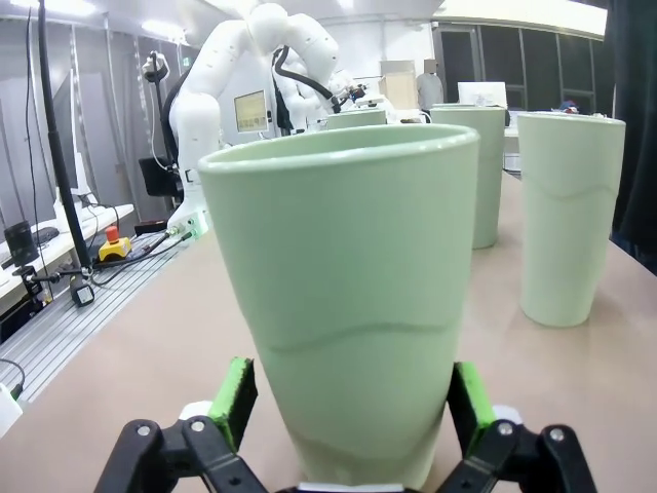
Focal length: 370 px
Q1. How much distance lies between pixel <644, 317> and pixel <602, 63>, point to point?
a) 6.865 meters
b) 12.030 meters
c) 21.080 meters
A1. a

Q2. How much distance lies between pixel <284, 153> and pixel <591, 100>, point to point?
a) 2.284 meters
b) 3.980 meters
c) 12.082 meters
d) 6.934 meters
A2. d

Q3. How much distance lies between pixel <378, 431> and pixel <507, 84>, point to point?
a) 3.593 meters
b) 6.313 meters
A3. b

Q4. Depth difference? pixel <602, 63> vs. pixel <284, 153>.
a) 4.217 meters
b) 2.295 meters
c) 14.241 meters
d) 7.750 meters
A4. a

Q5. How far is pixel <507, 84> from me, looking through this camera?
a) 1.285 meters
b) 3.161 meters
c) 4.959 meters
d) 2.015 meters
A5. c

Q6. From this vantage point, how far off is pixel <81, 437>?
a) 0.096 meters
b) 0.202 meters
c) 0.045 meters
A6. b

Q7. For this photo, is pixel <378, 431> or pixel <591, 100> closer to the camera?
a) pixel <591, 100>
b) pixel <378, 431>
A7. b

